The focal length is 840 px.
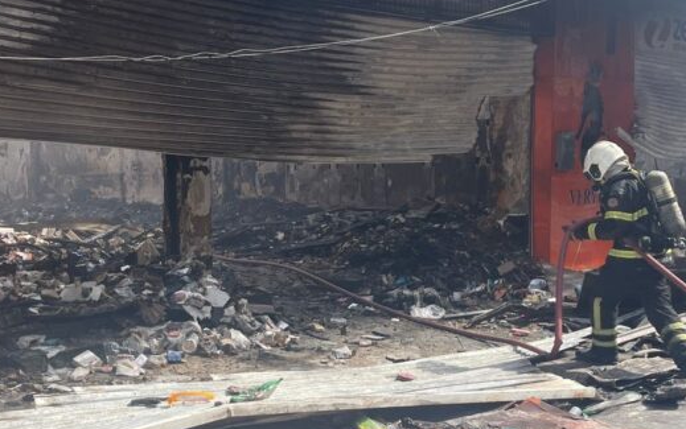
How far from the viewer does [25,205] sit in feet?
71.1

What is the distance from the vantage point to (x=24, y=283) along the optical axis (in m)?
9.28

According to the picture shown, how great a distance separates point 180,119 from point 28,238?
6299mm

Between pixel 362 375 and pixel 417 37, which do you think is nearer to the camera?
pixel 362 375

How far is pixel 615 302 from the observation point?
22.8 ft

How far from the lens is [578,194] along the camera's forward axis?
12.2 meters

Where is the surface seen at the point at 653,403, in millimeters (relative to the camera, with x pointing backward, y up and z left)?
(-6516, -1422, -2325)

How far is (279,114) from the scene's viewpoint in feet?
27.4

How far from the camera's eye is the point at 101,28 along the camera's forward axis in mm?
6829

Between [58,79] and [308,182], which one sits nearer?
[58,79]

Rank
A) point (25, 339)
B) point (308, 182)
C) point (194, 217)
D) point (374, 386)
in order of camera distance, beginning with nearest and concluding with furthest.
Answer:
point (374, 386) < point (25, 339) < point (194, 217) < point (308, 182)

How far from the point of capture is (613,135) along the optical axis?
42.1 feet

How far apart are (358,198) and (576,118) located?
14.7ft

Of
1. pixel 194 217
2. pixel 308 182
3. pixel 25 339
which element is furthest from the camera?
pixel 308 182

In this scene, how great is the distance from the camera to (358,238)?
40.3ft

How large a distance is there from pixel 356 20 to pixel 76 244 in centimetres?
562

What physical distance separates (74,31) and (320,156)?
10.2 feet

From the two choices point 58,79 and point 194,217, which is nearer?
point 58,79

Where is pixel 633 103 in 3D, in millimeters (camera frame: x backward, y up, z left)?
(-13110, 1687, -4391)

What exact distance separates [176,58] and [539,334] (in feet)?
14.7

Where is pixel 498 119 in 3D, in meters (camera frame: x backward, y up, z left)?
(-11.85, 1.32, -2.15)

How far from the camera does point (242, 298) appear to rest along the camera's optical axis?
8.90 m

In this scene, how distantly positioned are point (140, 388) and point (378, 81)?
4.86 metres
